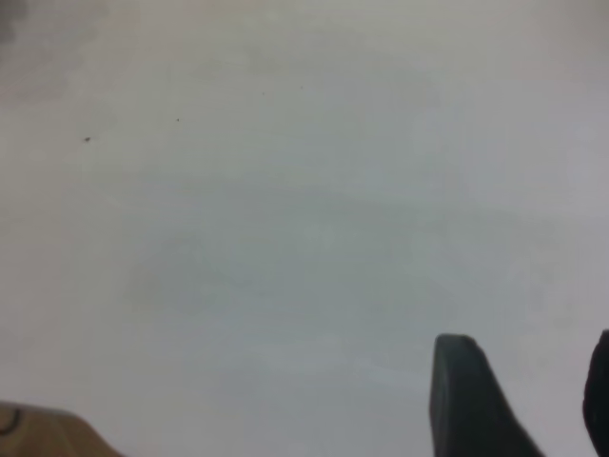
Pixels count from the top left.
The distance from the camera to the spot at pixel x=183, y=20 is 63.4 cm.
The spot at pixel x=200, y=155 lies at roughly 53.9 cm from the camera.
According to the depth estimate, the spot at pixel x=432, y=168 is 52.7 cm from the camera.
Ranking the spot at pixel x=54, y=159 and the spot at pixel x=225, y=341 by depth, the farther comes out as the spot at pixel x=54, y=159.
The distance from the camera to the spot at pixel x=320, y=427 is 41.1 cm.
